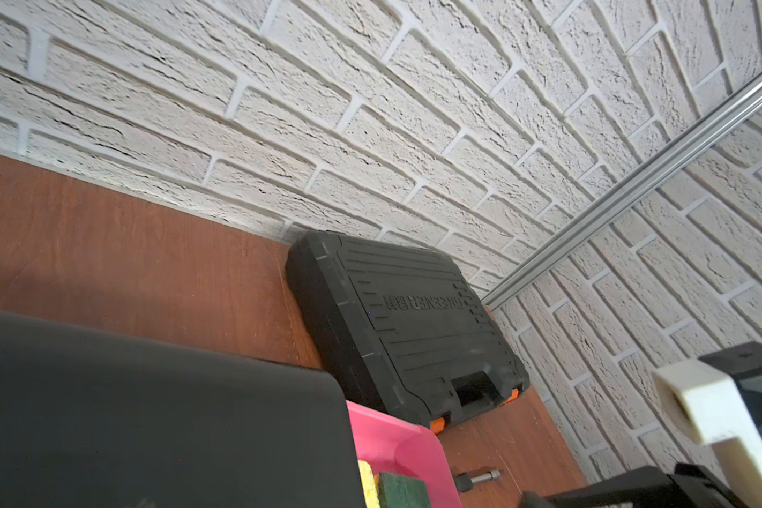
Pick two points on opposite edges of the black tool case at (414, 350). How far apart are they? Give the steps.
Real size ≈ 26.7 cm
Edges: (342, 234), (458, 421)
Apparent size = √((458 - 342)² + (421 - 234)²) = 220 px
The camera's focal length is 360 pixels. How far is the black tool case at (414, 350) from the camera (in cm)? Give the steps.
Depth = focal length × real size / apparent size = 360 × 26.7 / 220 = 43.7 cm
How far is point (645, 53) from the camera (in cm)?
50.1
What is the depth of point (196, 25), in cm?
34.9
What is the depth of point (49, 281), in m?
0.321
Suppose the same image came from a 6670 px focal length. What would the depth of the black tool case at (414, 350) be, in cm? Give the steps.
Depth = focal length × real size / apparent size = 6670 × 26.7 / 220 = 809.5 cm
